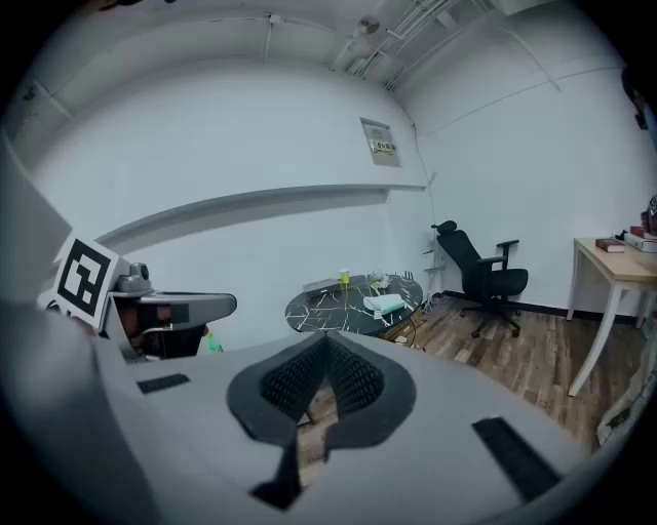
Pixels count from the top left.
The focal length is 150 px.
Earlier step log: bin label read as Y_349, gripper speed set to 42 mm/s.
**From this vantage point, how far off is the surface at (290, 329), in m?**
Estimated at 1.16 m.

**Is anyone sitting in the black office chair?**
No, it's empty.

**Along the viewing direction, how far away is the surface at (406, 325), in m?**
Maybe 1.32 m.

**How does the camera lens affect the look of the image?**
The wide fisheye lens makes straight lines look curved and leaves the corners dark.

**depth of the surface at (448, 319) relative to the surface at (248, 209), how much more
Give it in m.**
0.34 m, approximately.

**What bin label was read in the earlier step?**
The bin label was read as Y_349.

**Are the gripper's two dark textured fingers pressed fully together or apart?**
The fingers are apart, with a gap between them.

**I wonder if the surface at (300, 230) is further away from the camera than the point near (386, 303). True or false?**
True.

